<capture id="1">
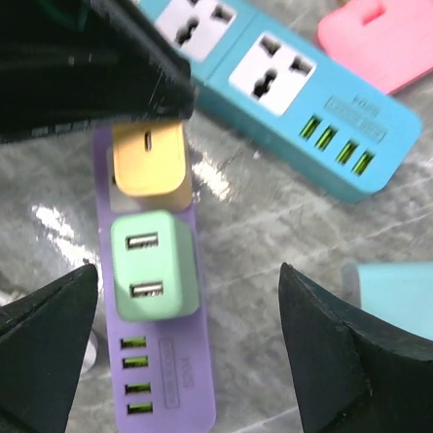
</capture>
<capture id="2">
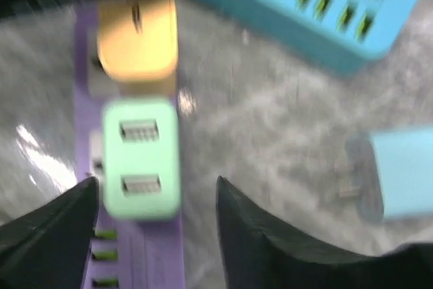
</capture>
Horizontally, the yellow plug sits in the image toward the left.
